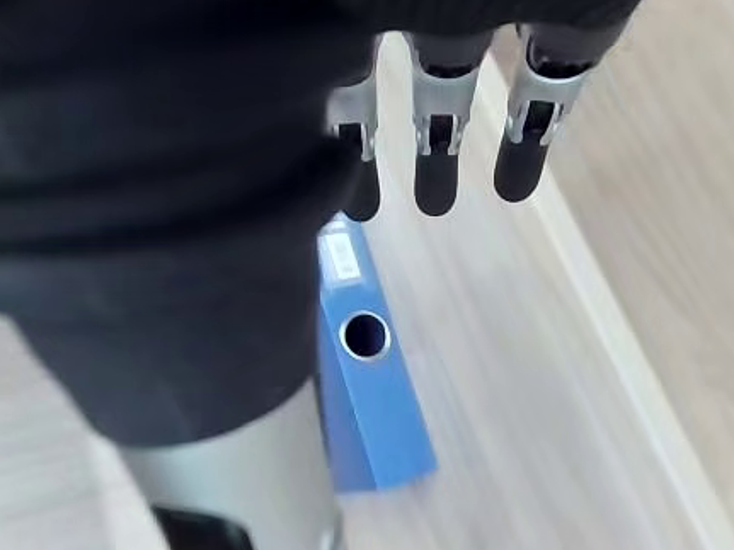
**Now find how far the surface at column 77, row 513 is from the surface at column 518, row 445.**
approximately 33.1 cm

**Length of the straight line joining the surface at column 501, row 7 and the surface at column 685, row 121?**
approximately 56.1 cm

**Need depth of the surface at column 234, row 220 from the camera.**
approximately 4.9 cm

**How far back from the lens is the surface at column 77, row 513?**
approximately 36.4 cm

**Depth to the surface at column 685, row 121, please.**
approximately 51.9 cm

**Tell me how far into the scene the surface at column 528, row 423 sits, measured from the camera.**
approximately 20.3 cm

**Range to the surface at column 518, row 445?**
approximately 20.9 cm

